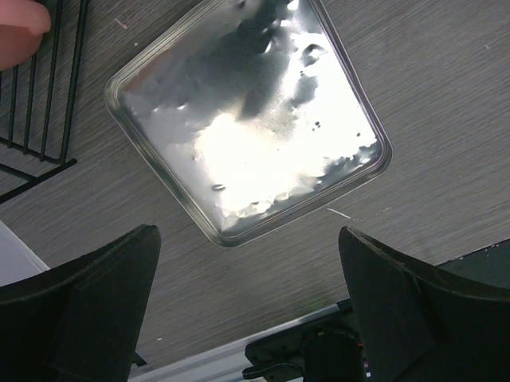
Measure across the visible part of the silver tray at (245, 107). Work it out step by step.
True size ≈ 19.1 cm
Edge pixels: (147, 161), (348, 60)
Size in the image = sqrt((348 - 147)^2 + (161 - 60)^2) = 225 px
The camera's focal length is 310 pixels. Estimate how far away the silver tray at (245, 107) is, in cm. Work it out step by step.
Depth = focal length * true size / size in the image = 310 * 19.1 / 225 = 26.3 cm
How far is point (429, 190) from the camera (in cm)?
27.7
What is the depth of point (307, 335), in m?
0.351
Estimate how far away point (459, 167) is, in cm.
26.6
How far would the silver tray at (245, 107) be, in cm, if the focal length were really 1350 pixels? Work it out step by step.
Depth = focal length * true size / size in the image = 1350 * 19.1 / 225 = 114.6 cm
